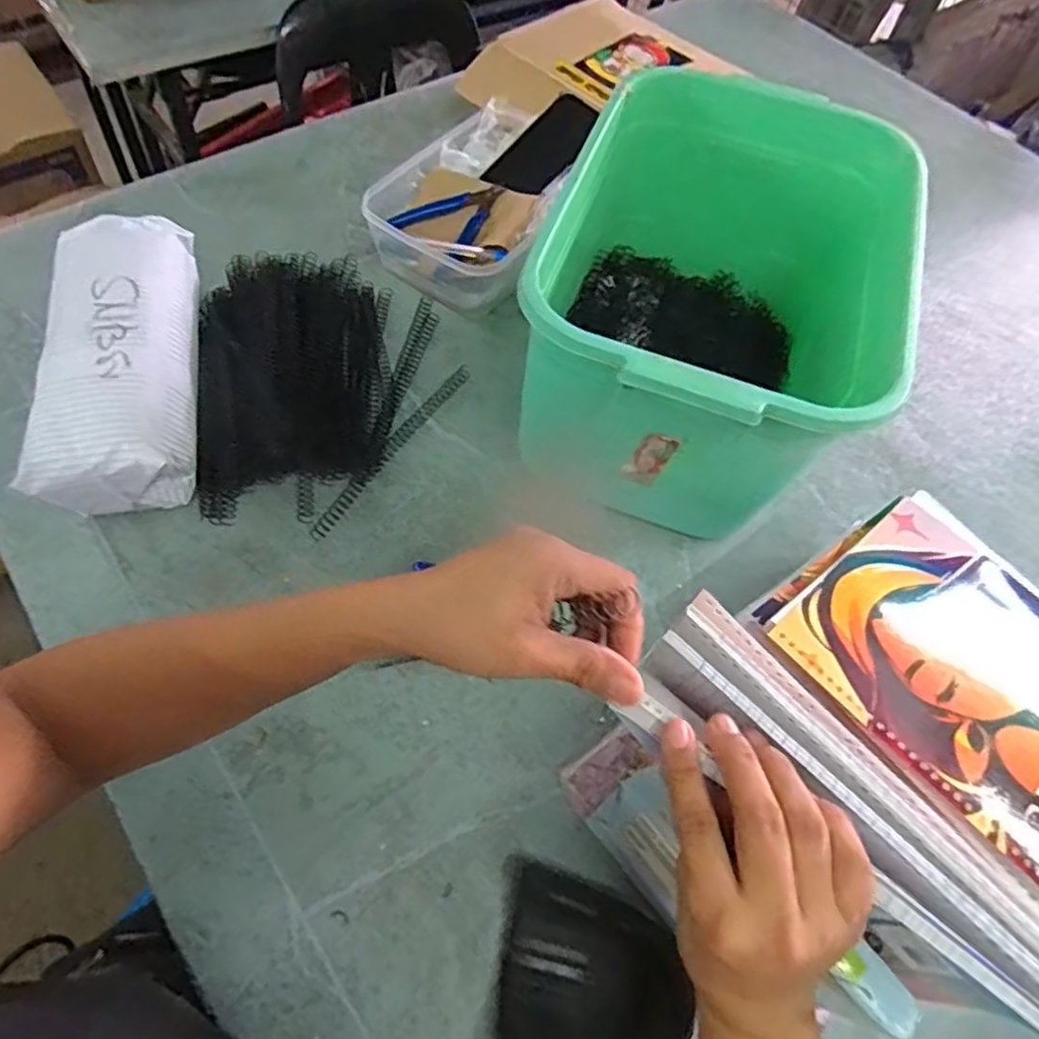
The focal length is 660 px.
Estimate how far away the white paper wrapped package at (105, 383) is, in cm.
53.9
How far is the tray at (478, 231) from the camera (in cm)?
67.4
